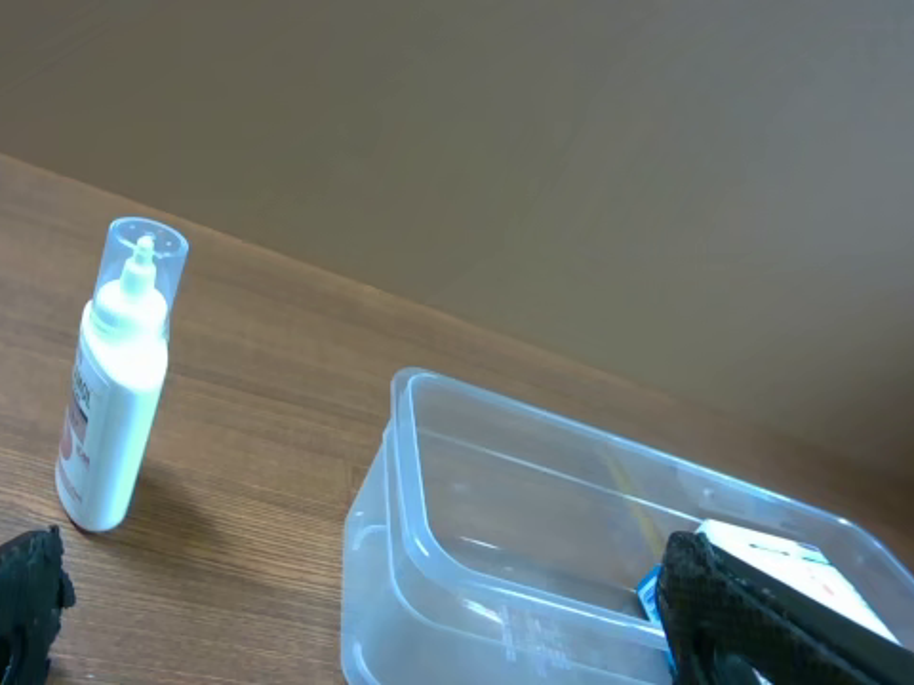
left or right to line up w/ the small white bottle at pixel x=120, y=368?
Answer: left
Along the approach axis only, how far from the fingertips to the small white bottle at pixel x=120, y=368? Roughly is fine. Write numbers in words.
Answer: one hundred thirty-six millimetres
